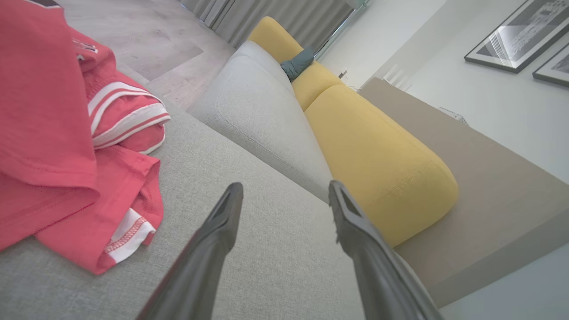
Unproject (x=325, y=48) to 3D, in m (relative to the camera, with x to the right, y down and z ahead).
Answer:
(0.615, -1.822, 3.225)

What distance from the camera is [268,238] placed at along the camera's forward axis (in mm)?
302

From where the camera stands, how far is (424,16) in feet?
5.552

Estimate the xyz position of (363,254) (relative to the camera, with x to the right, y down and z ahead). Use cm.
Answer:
(2.6, 2.8, 7.0)

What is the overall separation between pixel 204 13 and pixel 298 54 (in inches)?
65.74

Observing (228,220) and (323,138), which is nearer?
(228,220)

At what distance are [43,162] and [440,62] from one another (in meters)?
2.253

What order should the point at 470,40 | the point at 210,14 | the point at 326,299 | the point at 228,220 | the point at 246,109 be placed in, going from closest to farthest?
the point at 228,220
the point at 326,299
the point at 246,109
the point at 470,40
the point at 210,14

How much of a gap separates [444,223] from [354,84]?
153.7cm

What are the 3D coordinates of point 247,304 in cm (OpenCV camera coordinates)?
(-3.8, 13.8, 21.9)

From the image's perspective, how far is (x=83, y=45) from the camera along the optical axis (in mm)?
193

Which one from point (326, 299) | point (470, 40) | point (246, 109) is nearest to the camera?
point (326, 299)

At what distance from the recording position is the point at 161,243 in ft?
0.659

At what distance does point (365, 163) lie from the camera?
0.875 metres

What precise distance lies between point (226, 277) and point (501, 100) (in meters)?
1.648

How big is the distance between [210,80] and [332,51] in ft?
6.585

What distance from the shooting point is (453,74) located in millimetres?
1508

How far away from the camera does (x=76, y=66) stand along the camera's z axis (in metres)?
0.163

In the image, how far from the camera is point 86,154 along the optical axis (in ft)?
0.557

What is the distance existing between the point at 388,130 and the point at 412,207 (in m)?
0.336

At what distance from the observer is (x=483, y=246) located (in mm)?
691

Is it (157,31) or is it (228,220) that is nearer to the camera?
(228,220)

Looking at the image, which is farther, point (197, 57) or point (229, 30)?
point (229, 30)
